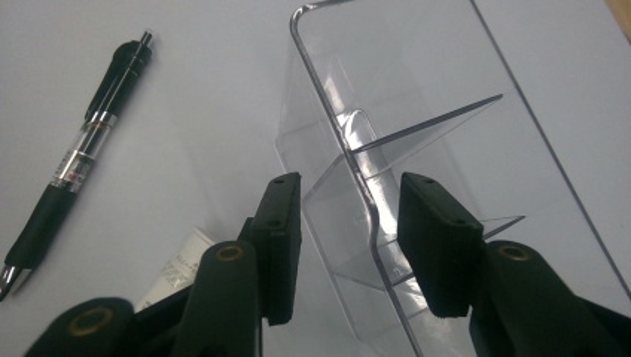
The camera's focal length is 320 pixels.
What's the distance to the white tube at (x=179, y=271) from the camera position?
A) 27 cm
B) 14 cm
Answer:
B) 14 cm
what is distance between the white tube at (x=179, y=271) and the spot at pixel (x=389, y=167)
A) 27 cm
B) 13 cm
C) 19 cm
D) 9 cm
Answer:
B) 13 cm
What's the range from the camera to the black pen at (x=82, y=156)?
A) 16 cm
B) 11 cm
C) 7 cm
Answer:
A) 16 cm
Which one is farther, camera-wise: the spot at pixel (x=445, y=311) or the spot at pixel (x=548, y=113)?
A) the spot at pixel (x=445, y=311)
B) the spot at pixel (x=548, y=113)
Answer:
B) the spot at pixel (x=548, y=113)
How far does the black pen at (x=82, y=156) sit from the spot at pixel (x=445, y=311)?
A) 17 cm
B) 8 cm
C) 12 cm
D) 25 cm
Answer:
A) 17 cm
